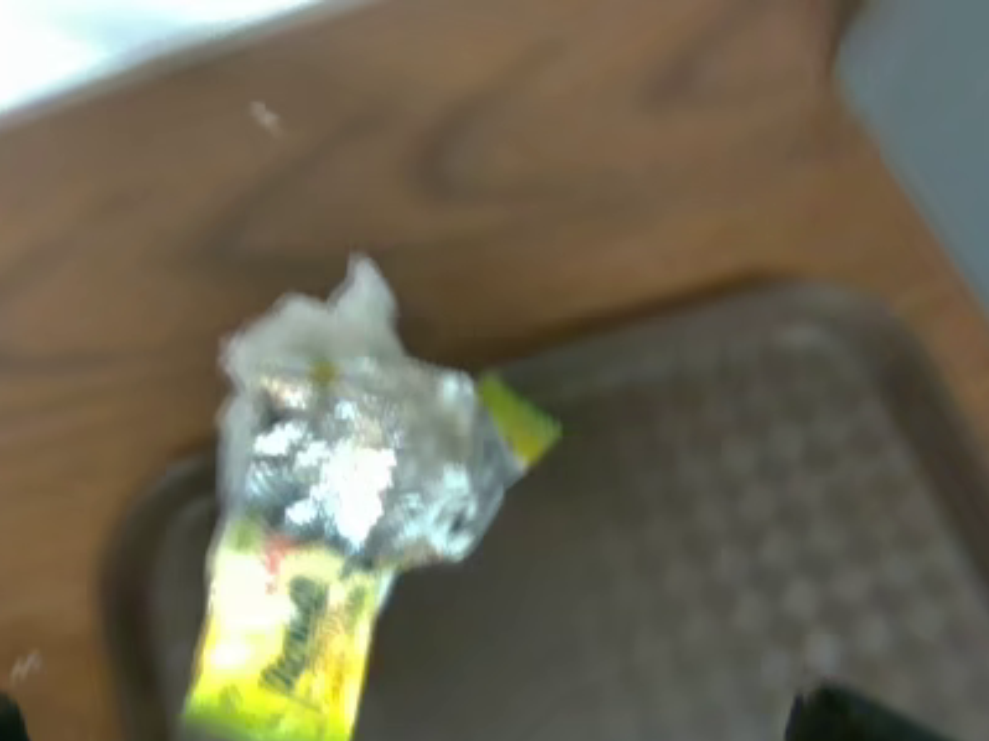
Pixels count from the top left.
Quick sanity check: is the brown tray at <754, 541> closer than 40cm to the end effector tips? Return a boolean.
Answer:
True
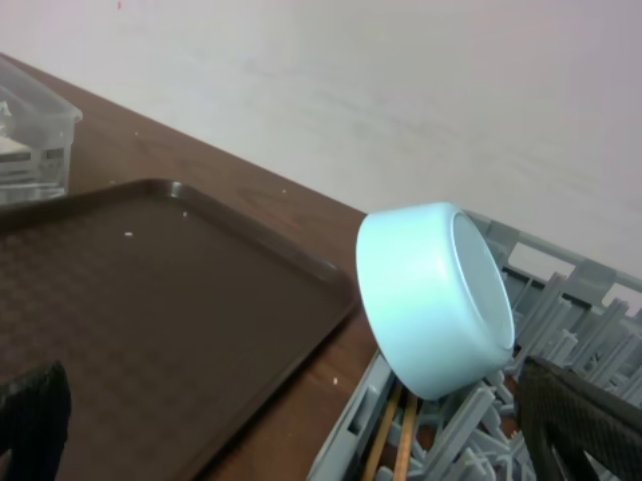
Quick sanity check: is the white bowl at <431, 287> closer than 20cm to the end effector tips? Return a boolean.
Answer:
True
